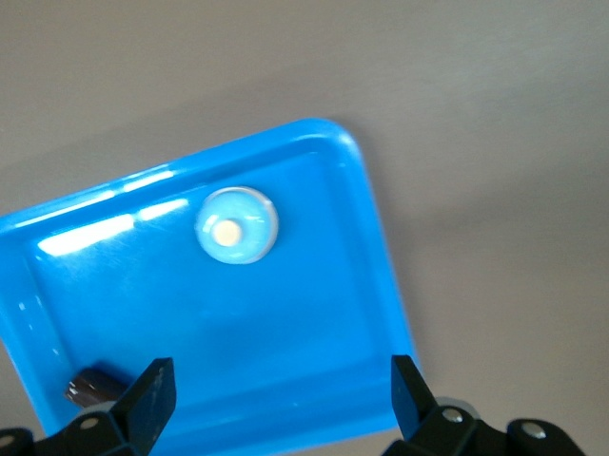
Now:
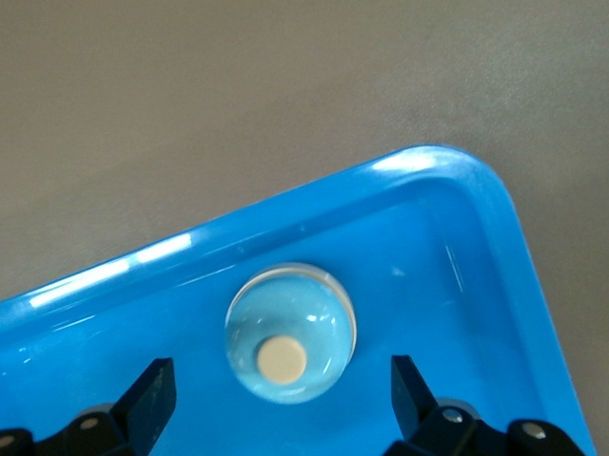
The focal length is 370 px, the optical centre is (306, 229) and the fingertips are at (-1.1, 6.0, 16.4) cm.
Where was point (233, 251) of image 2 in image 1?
[203, 174]
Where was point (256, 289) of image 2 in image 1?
[215, 196]
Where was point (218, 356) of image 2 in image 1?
[194, 241]
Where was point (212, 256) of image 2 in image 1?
[189, 177]
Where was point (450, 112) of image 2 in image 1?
[336, 99]
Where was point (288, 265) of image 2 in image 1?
[237, 187]
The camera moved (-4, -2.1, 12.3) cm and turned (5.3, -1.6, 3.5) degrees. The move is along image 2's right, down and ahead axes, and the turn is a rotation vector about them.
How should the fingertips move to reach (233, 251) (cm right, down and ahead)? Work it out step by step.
Match in image 1: (203, 174)
Lens distortion: small
Corrected for the turn = (203, 174) rotated by (-5.3, 1.6, -3.5) degrees = (213, 215)
Disparity in y = 215 − 251 = -36 px
Pixels from centre = 215 − 229 = -14 px
Depth = (focal length × move down − pixels from centre × move ahead) ÷ disparity = (370 × (-2.1) − (-14) × 12.3) ÷ (-36) = (-777 − (-172.2)) ÷ (-36) = -604.8 ÷ (-36) = 16.8 cm
Right of the camera = (x − centre x) × depth ÷ focal length = (233 − 306) × 16.8 ÷ 370 = -3.3 cm
Down from the camera = (y − centre y) × depth ÷ focal length = (251 − 229) × 16.8 ÷ 370 = 1.0 cm
Offset = (right, down, depth) − fingertips = (-3.3, 1.0, 16.8) − (-1.1, 6.0, 16.4) = (-2.2, -5.0, 0.4) cm
If I closed now, would that point be between the fingertips? no
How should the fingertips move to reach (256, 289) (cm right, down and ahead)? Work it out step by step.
Match in image 1: (215, 196)
Lens distortion: small
Corrected for the turn = (215, 196) rotated by (-5.3, 1.6, -3.5) degrees = (225, 236)
Disparity in y = 236 − 289 = -53 px
Pixels from centre = 236 − 229 = 7 px
Depth = (focal length × move down − pixels from centre × move ahead) ÷ disparity = (370 × (-2.1) − 7 × 12.3) ÷ (-53) = (-777 − 86.1) ÷ (-53) = -863.1 ÷ (-53) = 16.3 cm
Right of the camera = (x − centre x) × depth ÷ focal length = (256 − 306) × 16.3 ÷ 370 = -2.2 cm
Down from the camera = (y − centre y) × depth ÷ focal length = (289 − 229) × 16.3 ÷ 370 = 2.6 cm
Offset = (right, down, depth) − fingertips = (-2.2, 2.6, 16.3) − (-1.1, 6.0, 16.4) = (-1.1, -3.4, -0.1) cm
If I closed now, would that point be between the fingertips? no
